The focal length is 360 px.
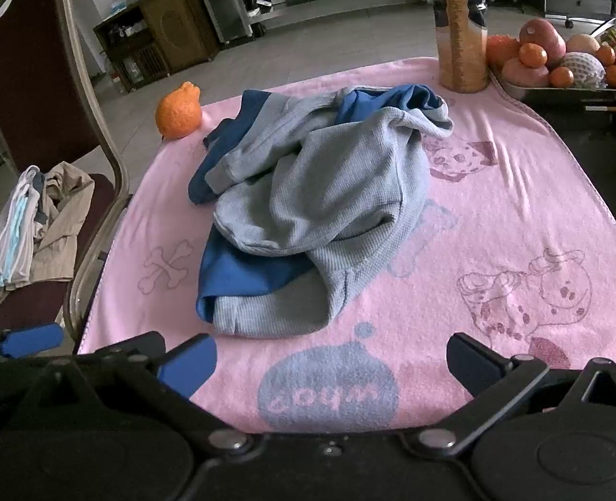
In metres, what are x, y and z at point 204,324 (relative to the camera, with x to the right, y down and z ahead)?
(-0.116, 0.081, 0.383)

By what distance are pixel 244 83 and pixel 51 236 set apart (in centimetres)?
148.7

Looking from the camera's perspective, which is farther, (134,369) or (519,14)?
(519,14)

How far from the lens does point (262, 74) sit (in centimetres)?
172.2

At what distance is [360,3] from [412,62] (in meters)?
1.878

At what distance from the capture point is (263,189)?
0.441 m

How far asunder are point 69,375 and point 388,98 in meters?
0.446

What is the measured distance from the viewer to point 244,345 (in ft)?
1.160

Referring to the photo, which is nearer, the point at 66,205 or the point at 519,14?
the point at 66,205

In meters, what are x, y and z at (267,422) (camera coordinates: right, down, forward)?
(-0.039, 0.154, 0.296)

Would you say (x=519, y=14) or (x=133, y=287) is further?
(x=519, y=14)

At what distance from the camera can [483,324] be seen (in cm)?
29.5

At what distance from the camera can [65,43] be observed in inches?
18.19

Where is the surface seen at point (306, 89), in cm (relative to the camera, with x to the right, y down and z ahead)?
(-0.7, -31.0, 64.3)

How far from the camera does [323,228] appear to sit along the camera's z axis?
361 mm

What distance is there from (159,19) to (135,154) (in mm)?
1079

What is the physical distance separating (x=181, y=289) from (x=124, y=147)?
1.639 meters

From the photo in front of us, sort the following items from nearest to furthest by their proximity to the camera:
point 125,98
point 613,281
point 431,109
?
1. point 613,281
2. point 431,109
3. point 125,98

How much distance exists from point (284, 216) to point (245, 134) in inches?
8.71

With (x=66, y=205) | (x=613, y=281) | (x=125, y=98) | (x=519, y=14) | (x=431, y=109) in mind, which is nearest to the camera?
(x=613, y=281)

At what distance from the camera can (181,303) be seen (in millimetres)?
410

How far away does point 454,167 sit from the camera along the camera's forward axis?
1.383ft

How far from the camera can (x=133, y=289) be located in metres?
0.448
